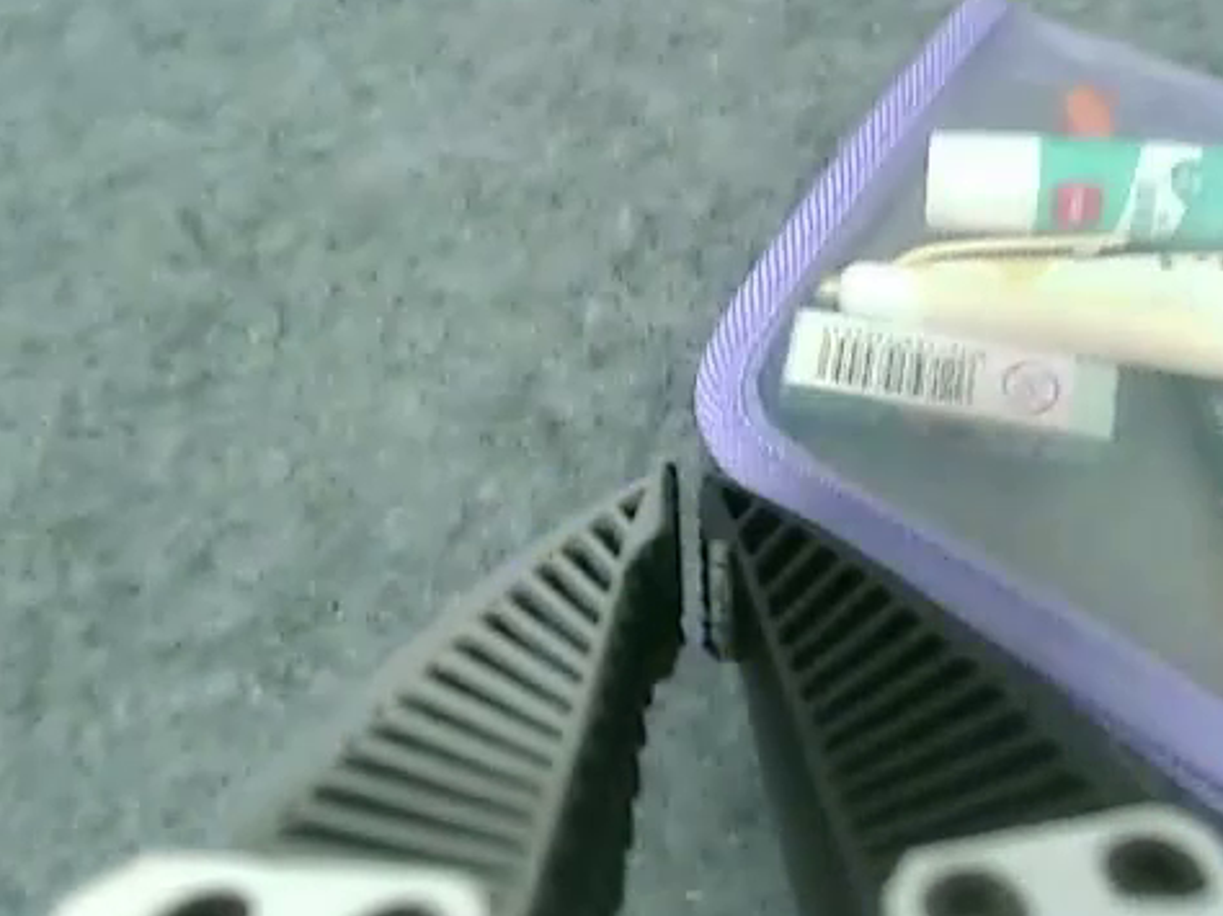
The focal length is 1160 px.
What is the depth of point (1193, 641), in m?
0.202
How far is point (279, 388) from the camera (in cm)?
22.0
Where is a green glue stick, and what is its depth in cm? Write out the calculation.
Position in the image: (1159, 194)
Endpoints: (1149, 240), (1153, 142)
Size in pixels = √((1153 - 1149)² + (240 - 142)²) = 98 px
Real size ≈ 1.8 cm
Depth = focal length · real size / size in pixels = 1160 · 1.8 / 98 = 21.3 cm
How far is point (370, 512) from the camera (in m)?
0.208
